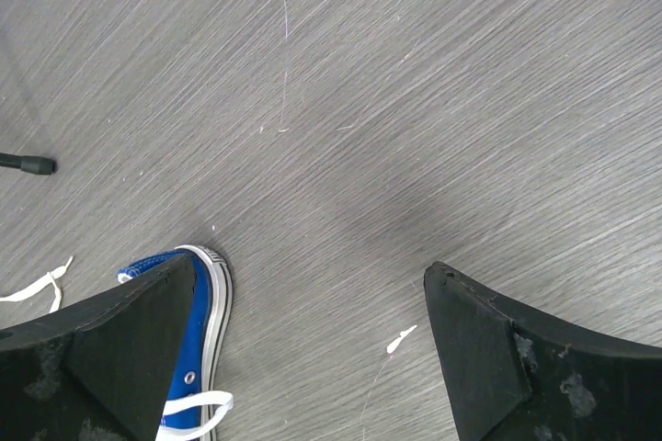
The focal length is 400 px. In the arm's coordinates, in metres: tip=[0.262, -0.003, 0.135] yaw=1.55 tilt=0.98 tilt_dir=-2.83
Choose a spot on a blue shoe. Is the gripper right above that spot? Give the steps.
Blue shoe: at (190, 417)
Going straight down, the gripper lands at: (392, 251)
Error right in the picture ≈ -0.134 m
Error up in the picture ≈ -0.120 m
Picture right, in the arm's axes = (cos(yaw), sin(yaw)) = (cos(1.55), sin(1.55)) = (0.021, 1.000)
Picture up, in the arm's axes = (-sin(yaw), cos(yaw)) = (-1.000, 0.021)
Move = error right × picture right + error up × picture up = -0.134 × (0.021, 1.000) + (-0.120) × (-1.000, 0.021) = (0.117, -0.137) m
New position = tip + move = (0.262, -0.003) + (0.117, -0.137) = (0.379, -0.140) m
Distance to move = √(0.117² + (-0.137)²) = 0.180 m
Lined up (within 0.02 m)? 0.180 ≥ 0.02, so no
